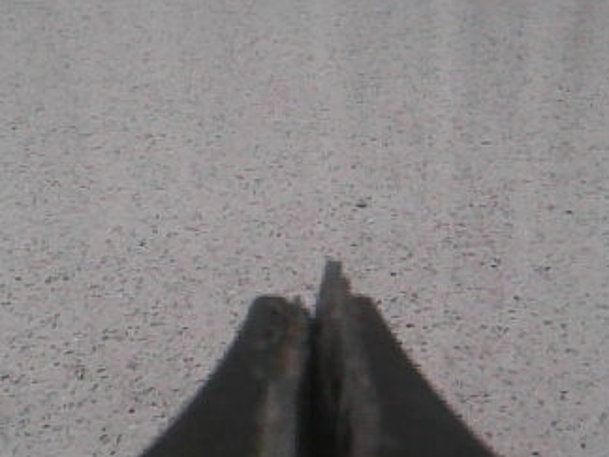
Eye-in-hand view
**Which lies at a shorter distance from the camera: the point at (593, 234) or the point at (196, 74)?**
the point at (593, 234)

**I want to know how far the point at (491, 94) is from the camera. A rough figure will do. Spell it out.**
fifty-four centimetres

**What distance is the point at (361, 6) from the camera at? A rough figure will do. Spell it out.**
sixty-six centimetres

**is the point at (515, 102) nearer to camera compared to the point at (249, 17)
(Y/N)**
Y

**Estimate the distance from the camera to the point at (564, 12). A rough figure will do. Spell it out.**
sixty-four centimetres

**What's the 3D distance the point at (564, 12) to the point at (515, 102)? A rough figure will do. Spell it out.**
fifteen centimetres

